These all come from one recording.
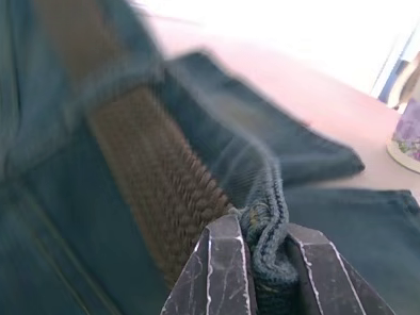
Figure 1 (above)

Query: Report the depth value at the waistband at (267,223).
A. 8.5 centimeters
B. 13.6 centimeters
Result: A
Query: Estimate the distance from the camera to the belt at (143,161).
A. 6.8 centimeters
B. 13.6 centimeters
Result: B
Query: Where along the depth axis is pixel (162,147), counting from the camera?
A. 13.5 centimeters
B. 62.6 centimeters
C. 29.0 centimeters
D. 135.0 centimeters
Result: A
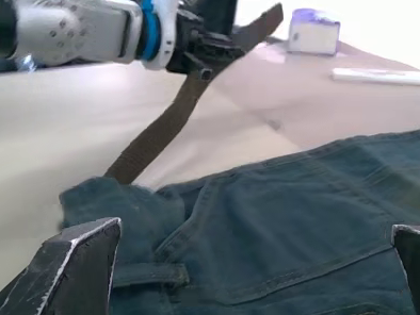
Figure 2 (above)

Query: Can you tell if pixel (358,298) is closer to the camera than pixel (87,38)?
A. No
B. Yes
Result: B
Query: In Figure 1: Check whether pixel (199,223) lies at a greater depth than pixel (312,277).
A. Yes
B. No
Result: A
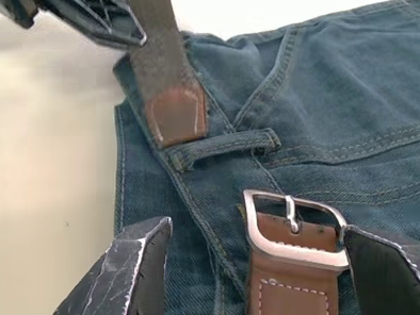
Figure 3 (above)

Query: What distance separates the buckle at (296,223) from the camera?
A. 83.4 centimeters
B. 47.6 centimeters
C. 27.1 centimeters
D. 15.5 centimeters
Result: D
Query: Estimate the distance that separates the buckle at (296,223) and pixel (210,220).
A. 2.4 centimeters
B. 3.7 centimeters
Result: B
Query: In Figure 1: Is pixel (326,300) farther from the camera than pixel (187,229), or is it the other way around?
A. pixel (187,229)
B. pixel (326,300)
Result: A
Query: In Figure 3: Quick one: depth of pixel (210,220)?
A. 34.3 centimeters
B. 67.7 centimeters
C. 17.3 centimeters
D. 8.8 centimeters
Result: C
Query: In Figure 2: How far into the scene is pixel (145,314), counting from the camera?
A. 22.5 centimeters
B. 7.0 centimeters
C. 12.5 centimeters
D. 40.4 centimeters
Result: A
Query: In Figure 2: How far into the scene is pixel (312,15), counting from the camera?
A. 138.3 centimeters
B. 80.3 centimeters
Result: B
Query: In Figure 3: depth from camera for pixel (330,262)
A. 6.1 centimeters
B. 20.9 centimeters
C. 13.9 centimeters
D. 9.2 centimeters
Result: C
